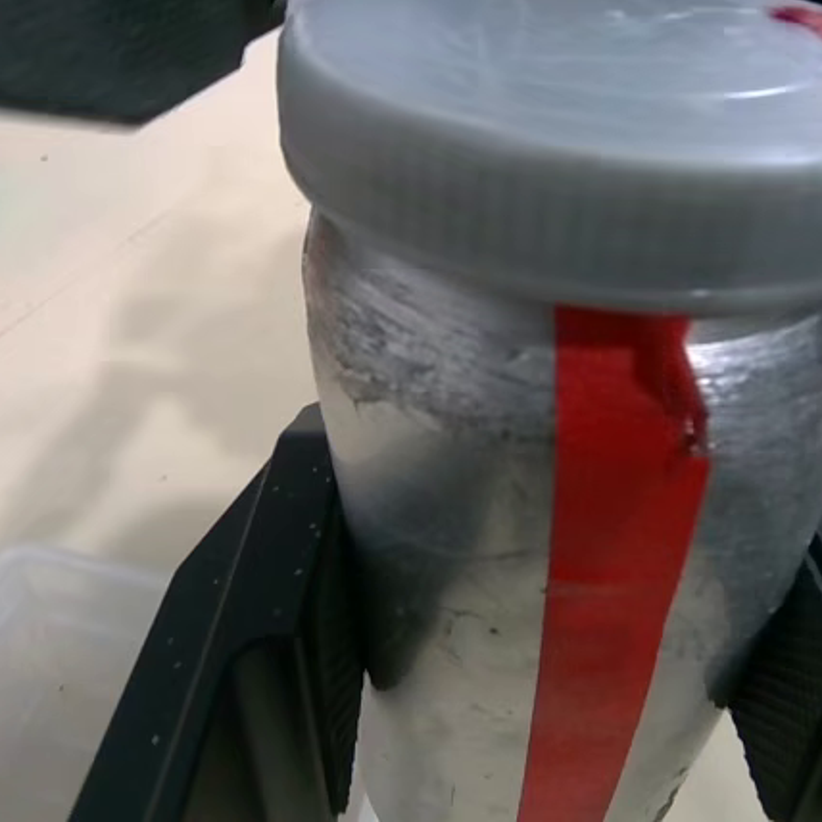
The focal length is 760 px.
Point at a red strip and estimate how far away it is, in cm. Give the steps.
Location: (600, 567)
Edge pixels: (551, 565), (681, 574)
Apparent size = √((681 − 551)² + (574 − 565)²) = 130 px
True size ≈ 1.0 cm
Distance = focal length × true size / apparent size = 760 × 1.0 / 130 = 5.8 cm
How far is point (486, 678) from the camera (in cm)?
6.4
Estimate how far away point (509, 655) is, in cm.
6.2
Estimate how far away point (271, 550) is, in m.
0.066
